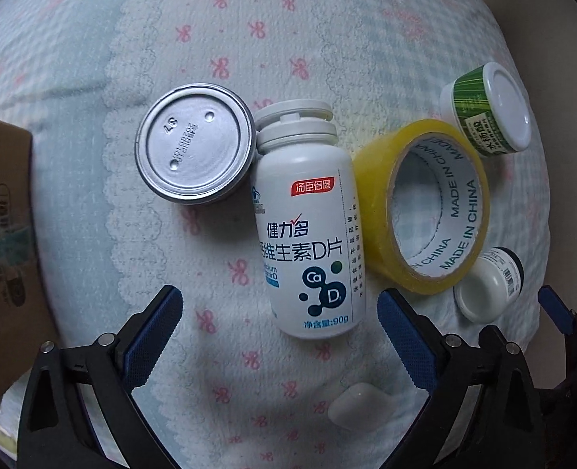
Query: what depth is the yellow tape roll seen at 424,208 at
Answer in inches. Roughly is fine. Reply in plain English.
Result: Around 6 in.
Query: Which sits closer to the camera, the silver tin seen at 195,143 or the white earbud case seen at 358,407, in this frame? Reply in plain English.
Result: Closer: the silver tin
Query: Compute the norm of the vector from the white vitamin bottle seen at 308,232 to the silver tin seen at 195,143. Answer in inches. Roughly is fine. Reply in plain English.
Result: I'd say 2 in.
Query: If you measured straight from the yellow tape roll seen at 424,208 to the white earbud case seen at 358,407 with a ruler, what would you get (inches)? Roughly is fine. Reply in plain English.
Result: Close to 6 in.
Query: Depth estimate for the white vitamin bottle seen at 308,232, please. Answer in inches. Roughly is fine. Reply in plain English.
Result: It's about 3 in away.
